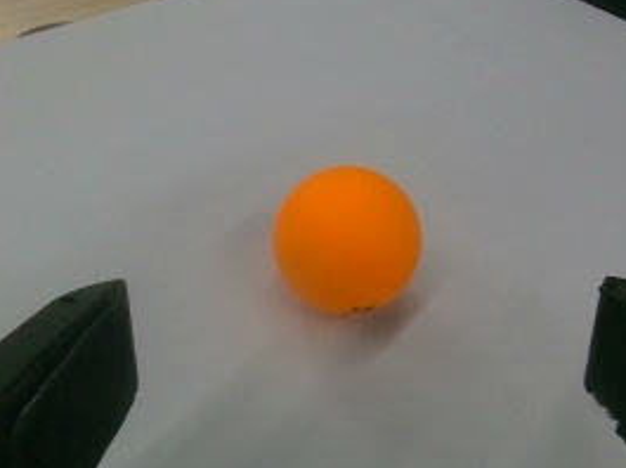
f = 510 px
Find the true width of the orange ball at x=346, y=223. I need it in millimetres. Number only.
38
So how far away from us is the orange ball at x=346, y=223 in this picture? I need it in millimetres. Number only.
126
